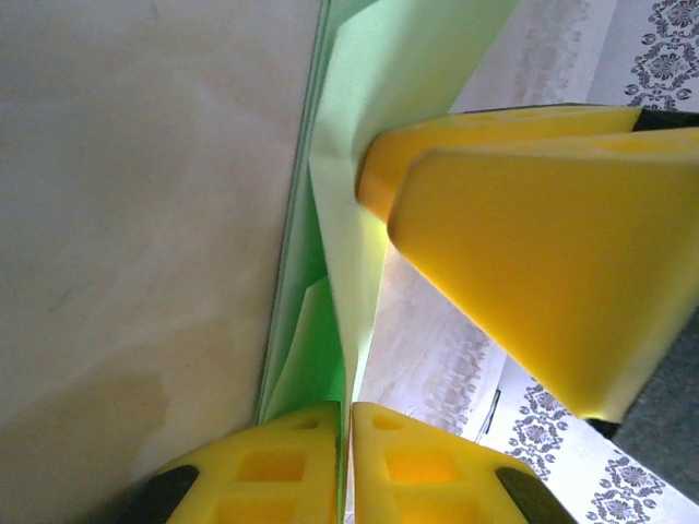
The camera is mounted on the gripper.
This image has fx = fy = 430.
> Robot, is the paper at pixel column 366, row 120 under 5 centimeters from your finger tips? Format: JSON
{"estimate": false}
